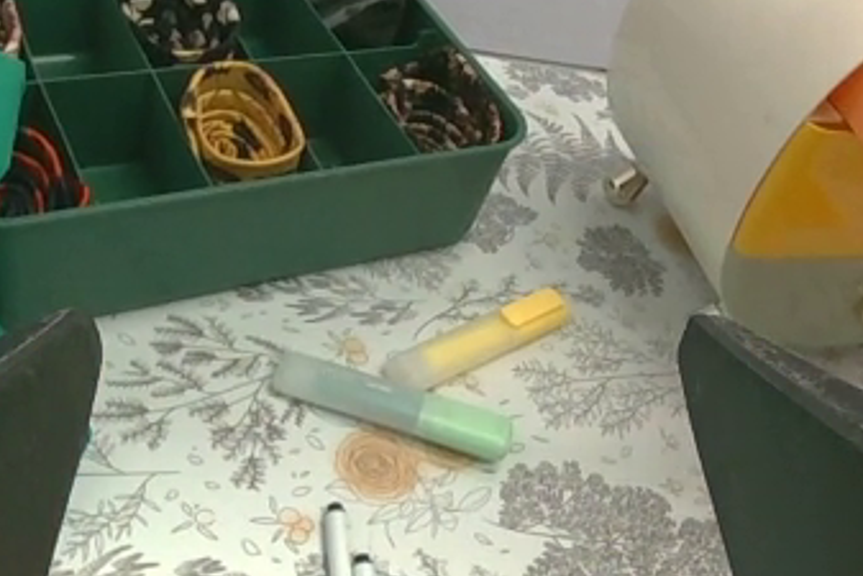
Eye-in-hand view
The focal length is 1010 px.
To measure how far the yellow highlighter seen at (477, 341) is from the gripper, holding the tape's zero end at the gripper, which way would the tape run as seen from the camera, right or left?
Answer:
Right
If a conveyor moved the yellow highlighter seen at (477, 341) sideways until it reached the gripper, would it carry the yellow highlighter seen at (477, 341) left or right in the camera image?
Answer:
Left
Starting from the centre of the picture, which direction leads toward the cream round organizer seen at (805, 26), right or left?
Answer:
Right
